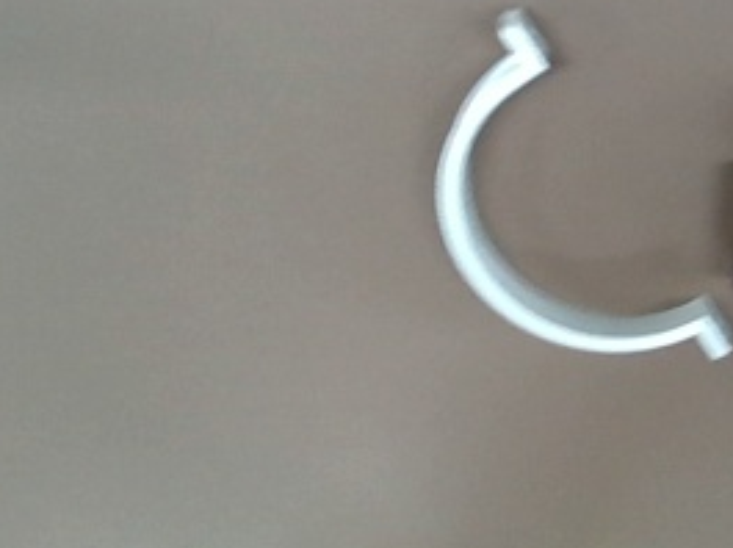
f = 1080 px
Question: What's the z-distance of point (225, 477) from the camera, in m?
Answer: The depth is 0.664 m.

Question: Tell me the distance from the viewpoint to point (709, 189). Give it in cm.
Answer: Maybe 50.3 cm.

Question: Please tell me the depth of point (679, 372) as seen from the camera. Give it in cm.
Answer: 55.5 cm, roughly.

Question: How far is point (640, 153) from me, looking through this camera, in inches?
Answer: 19.8 in.

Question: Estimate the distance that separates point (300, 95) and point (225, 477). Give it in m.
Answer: I get 0.248 m.

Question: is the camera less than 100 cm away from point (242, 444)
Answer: yes

